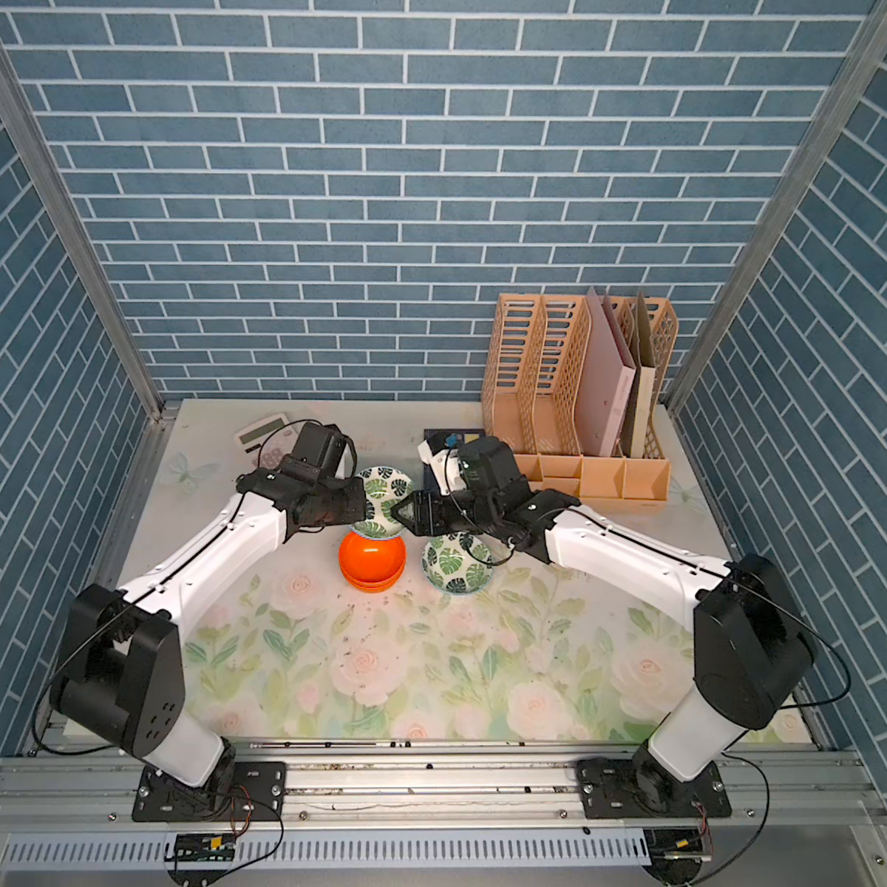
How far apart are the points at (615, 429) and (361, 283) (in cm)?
53.8
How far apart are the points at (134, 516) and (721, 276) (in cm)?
122.0
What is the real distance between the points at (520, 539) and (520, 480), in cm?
8.4
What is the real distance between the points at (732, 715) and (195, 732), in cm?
53.1
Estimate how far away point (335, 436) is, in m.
0.689
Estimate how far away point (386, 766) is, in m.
0.784
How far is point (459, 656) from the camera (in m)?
0.878
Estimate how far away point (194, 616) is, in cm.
49.0
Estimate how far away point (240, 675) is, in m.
0.858
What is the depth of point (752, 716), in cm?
46.5
